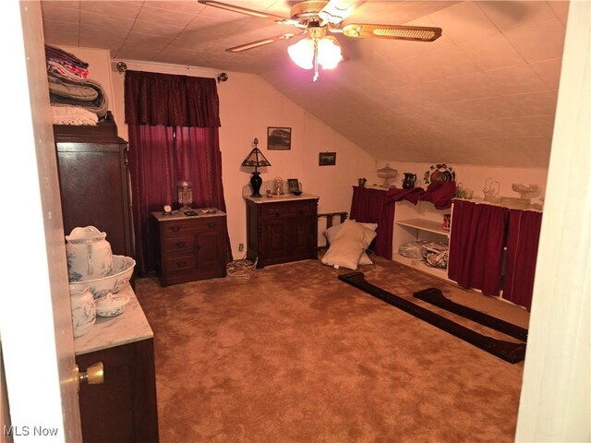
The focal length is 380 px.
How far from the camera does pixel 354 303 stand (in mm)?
3662

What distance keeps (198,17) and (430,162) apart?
3309mm

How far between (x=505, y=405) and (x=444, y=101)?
7.91 feet

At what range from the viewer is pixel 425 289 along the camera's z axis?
4012 millimetres

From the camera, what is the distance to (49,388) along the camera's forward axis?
1.62 ft

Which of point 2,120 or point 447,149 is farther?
point 447,149

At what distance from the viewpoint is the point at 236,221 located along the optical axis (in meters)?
4.91

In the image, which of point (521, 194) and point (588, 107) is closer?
point (588, 107)

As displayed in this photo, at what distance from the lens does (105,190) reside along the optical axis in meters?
1.86

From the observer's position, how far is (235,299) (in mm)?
3758

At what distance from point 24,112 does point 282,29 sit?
107 inches

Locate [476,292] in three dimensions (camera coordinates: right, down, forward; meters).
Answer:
(1.89, 0.74, 3.97)

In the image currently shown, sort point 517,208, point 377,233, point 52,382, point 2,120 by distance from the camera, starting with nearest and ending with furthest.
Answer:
point 2,120 → point 52,382 → point 517,208 → point 377,233

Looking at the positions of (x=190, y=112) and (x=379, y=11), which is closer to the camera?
(x=379, y=11)

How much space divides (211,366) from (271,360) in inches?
16.7

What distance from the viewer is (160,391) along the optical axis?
2.36 meters

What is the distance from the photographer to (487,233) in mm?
3795

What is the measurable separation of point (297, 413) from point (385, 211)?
132 inches

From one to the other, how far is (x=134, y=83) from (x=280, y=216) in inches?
85.2

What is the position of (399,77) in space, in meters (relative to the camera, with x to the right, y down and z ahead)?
(0.90, -1.24, 3.29)

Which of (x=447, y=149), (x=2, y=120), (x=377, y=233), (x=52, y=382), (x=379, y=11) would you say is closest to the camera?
(x=2, y=120)

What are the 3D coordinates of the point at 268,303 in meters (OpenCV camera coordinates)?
(-0.26, 0.79, 3.67)

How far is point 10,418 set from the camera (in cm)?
47
